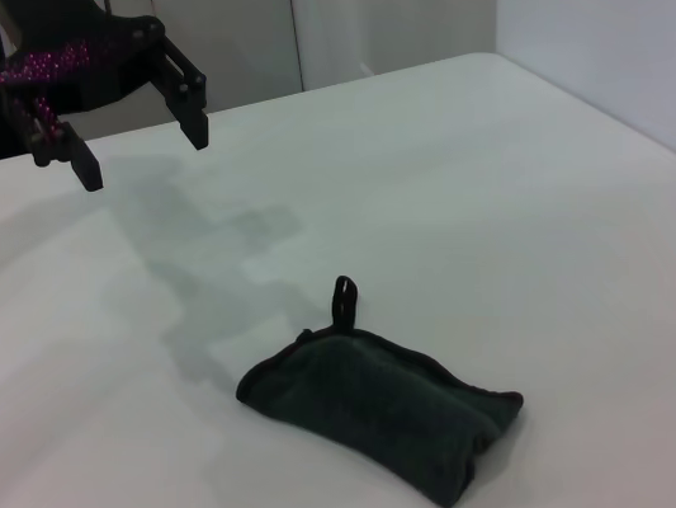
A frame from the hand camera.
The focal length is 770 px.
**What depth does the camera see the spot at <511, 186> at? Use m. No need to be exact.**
It's 0.61 meters away.

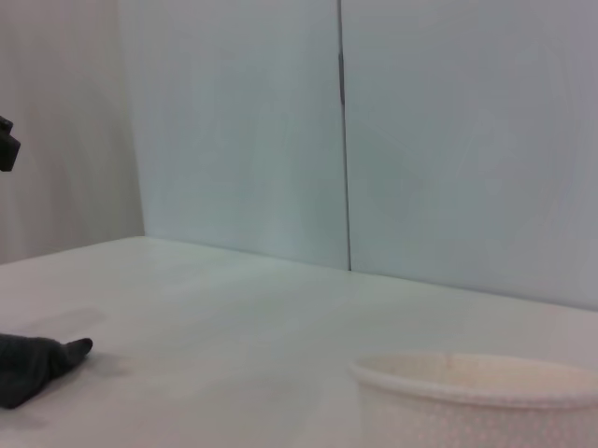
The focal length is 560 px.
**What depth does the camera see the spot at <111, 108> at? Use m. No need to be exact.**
It's 1.08 meters away.

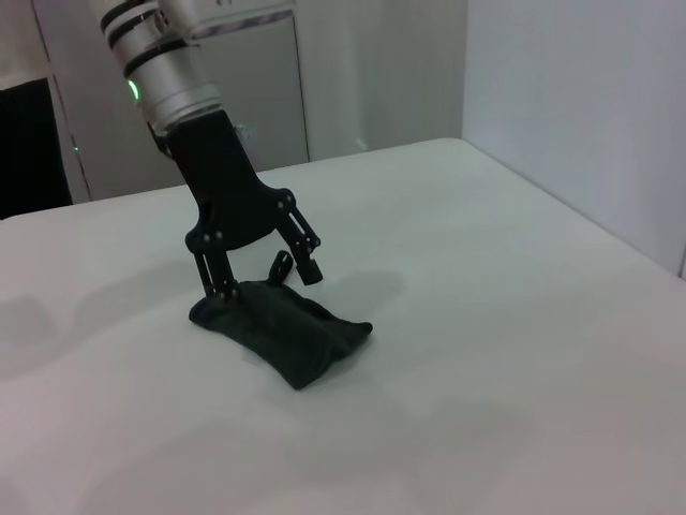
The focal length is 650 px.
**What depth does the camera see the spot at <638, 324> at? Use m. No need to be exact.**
It's 0.52 meters away.

